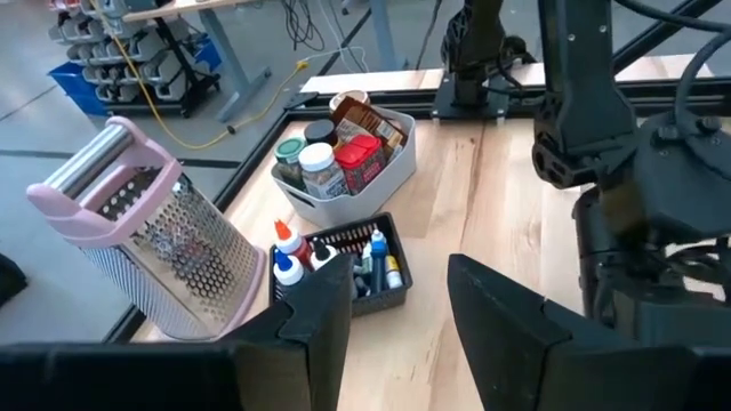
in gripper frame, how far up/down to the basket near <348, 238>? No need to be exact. down 139 millimeters
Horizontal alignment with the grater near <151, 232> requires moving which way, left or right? left
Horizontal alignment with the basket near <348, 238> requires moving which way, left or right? left
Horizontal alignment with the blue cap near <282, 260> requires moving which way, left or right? left
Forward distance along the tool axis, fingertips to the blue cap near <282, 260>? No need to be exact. approx. 233 millimeters
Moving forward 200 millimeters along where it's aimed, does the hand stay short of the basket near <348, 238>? yes
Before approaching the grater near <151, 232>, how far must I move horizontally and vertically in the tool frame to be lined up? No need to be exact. left 224 millimeters, down 89 millimeters
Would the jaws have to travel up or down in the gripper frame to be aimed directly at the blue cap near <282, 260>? down
